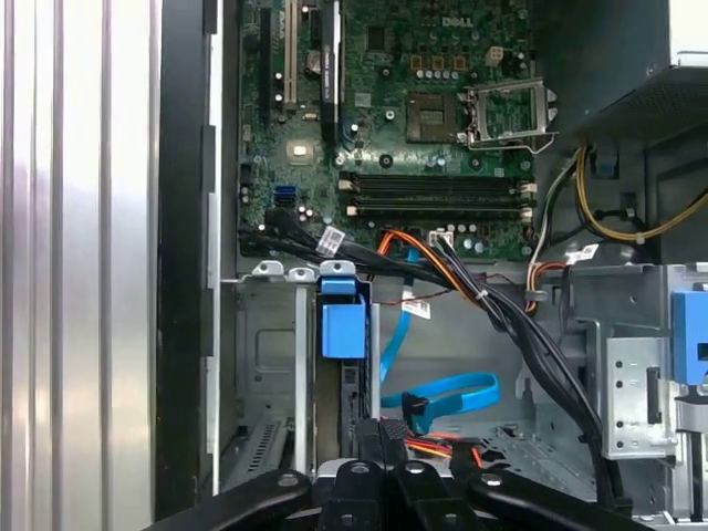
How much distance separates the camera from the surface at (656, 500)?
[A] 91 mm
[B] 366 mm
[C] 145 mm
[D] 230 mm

D

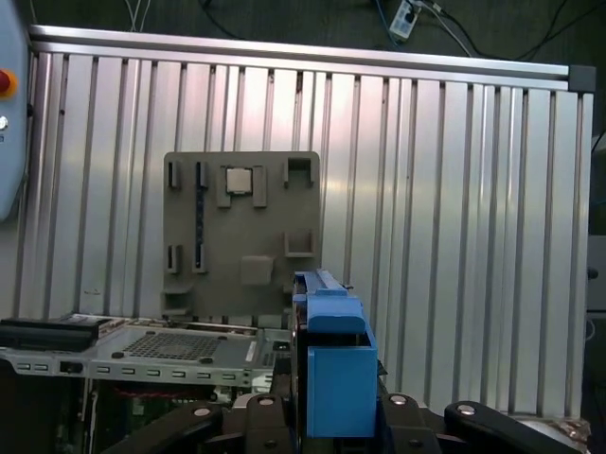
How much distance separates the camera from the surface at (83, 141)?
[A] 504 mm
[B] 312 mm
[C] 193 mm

A

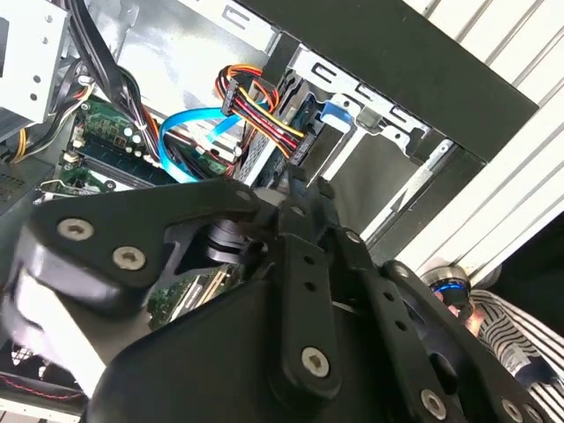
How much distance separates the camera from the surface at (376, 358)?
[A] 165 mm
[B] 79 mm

B

